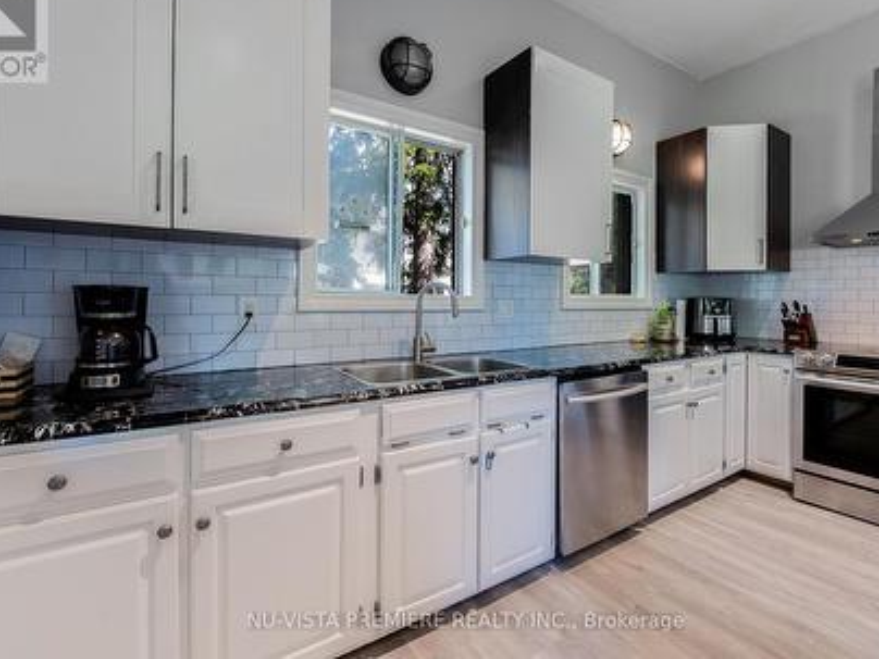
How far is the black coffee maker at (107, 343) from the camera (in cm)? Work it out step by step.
Opposite edges: (112, 284), (112, 400)
Actual span ~ 35.2 cm
Span in pixels = 400 - 284 = 116 px
Focal length ~ 480 px
Depth = focal length * actual span / span in pixels = 480 * 35.2 / 116 = 145.7 cm
